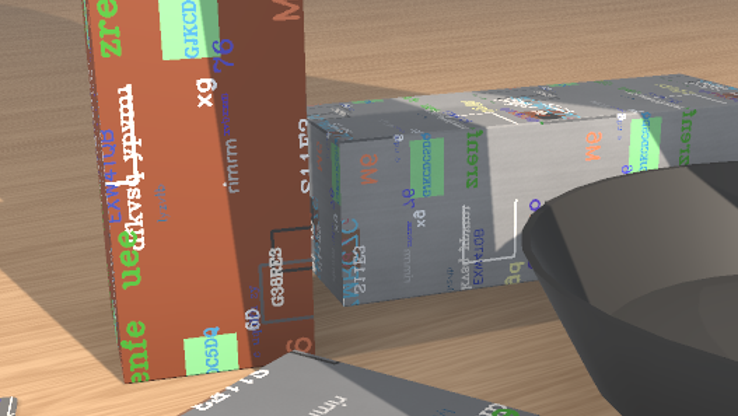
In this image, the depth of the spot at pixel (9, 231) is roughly 55 cm.
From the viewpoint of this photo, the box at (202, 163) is 36 cm away.
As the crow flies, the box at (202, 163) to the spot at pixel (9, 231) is 23 cm.
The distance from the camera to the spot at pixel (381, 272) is 44 cm.
